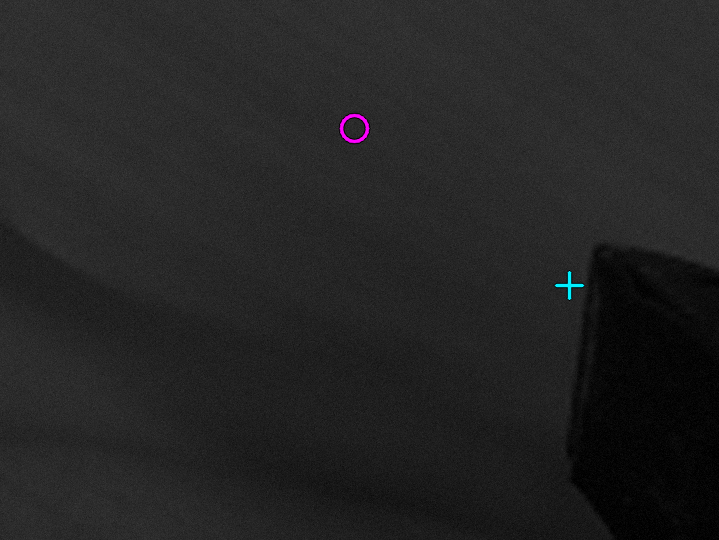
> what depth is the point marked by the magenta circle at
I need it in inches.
5.8 inches
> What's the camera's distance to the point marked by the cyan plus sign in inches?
5.9 inches
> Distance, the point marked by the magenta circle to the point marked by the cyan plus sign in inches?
1.3 inches
